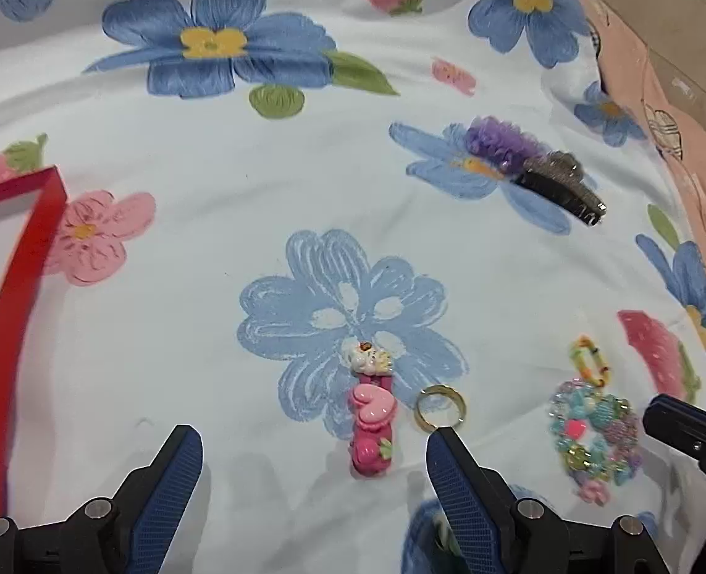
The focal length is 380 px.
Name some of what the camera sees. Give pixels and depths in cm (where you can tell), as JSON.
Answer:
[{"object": "red-rimmed tray", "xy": [17, 298], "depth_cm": 12.8}, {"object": "pink heart-and-strawberry hair clip", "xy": [372, 422], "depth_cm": 14.4}, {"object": "small gold ring", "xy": [440, 408]}]

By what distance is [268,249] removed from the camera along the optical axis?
196 mm

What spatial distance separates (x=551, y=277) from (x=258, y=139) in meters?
0.226

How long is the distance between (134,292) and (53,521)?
11.3cm

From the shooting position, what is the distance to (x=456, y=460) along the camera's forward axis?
9.2cm

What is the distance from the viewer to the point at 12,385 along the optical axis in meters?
0.114

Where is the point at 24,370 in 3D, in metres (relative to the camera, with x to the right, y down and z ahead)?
(-0.149, 0.033, 0.123)

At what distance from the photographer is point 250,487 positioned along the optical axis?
12.2 centimetres

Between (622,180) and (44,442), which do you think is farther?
(622,180)

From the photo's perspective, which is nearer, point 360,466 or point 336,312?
point 360,466

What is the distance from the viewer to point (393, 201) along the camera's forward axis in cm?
24.0

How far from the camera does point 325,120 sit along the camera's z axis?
0.296 metres

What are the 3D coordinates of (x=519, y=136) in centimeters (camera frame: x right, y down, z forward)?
(16.3, -14.9, 32.7)

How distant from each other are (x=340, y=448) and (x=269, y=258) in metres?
0.101

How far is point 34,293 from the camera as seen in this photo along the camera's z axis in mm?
146

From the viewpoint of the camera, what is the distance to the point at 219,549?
0.103m

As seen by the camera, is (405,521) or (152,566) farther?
(405,521)

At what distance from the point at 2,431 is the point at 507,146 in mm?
412
